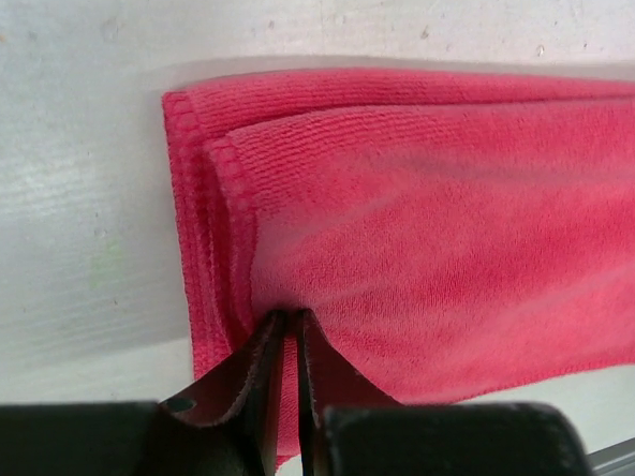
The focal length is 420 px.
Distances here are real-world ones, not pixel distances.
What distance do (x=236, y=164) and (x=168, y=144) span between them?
0.059 ft

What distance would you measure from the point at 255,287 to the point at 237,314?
0.012 m

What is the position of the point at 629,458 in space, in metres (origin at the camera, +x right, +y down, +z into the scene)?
(0.251, 0.177, 0.332)

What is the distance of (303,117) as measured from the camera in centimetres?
11.5

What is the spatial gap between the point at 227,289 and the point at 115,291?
0.035 m

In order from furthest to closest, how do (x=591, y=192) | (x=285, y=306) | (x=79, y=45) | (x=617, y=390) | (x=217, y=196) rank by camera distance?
1. (x=617, y=390)
2. (x=591, y=192)
3. (x=285, y=306)
4. (x=217, y=196)
5. (x=79, y=45)

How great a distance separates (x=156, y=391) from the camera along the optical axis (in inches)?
6.17

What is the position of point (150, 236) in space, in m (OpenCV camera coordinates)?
(-0.050, 0.000, 0.125)

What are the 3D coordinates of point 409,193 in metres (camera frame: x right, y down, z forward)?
(0.030, -0.015, 0.138)

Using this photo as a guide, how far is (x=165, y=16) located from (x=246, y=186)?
0.045m

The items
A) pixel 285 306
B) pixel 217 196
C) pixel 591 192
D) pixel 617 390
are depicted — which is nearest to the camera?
pixel 217 196

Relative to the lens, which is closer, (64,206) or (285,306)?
(64,206)

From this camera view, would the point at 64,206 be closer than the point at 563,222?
Yes

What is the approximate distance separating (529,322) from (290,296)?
0.407ft

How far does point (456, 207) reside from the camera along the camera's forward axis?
14.7 centimetres

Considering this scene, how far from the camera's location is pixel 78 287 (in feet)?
0.416

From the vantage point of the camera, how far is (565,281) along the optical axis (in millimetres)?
186

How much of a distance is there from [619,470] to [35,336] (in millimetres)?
426

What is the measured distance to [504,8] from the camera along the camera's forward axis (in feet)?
0.400

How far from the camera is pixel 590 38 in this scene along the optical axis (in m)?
0.135

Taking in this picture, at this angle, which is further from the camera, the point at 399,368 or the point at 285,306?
the point at 399,368

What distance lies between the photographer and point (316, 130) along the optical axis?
11.7 cm

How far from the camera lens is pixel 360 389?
0.260ft
